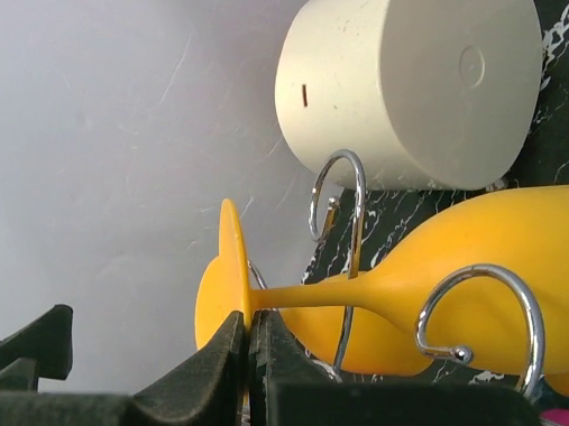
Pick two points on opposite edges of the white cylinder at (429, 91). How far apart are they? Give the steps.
Physical size ≈ 28.4 cm
Edges: (275, 91), (538, 91)
Size in the image = 538 - 275 = 263 px
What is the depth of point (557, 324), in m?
0.15
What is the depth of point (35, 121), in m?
0.57
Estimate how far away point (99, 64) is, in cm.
57.4
